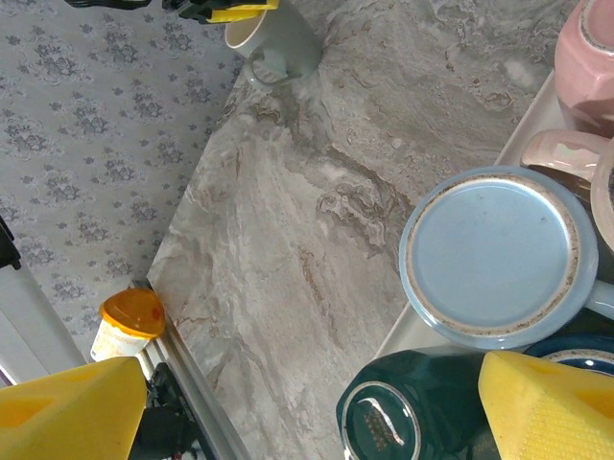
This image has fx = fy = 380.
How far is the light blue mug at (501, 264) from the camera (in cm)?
20.3
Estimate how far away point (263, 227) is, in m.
0.477
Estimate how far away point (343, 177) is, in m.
0.404
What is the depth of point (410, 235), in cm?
23.5
